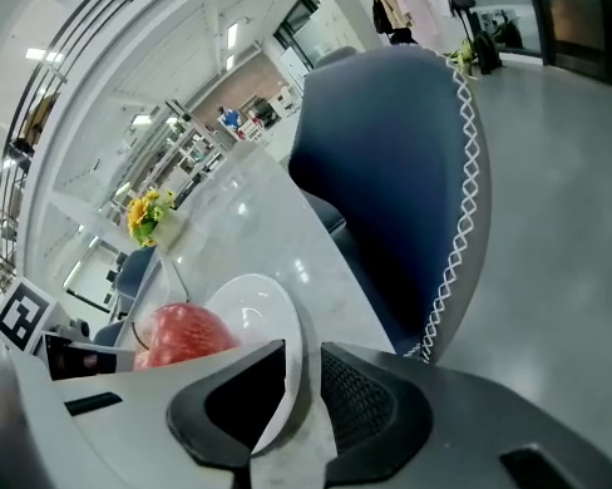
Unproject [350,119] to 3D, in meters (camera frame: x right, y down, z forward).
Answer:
(0.047, -0.130, 0.176)

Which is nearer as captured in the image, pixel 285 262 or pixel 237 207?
pixel 285 262

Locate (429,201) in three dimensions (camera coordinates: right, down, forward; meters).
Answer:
(0.084, -0.030, 0.116)

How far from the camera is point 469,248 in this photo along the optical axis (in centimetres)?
8.4

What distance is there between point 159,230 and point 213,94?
597.2 centimetres

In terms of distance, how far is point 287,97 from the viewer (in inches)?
202.31

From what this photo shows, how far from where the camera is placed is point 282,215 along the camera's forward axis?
221 millimetres

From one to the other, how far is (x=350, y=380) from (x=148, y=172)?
3097mm

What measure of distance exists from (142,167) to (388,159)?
3313 mm

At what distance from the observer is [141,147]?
1940mm

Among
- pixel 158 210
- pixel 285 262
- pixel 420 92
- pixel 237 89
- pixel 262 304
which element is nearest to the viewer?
pixel 420 92

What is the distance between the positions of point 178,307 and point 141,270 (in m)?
0.875

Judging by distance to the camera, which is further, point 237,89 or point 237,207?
point 237,89

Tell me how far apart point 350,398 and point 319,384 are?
0.100 feet

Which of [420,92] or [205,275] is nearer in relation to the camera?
[420,92]

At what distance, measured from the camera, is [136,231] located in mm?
444

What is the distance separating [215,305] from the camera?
17.8cm

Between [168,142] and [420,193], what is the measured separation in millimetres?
3151

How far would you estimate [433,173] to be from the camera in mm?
107

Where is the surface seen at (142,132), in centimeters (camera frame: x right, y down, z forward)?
(-209.6, -147.9, 177.2)

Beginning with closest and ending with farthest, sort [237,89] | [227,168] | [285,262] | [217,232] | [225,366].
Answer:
[225,366] < [285,262] < [217,232] < [227,168] < [237,89]

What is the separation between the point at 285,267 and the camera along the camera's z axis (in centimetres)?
16.7

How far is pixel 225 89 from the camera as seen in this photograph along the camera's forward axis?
427.7 cm
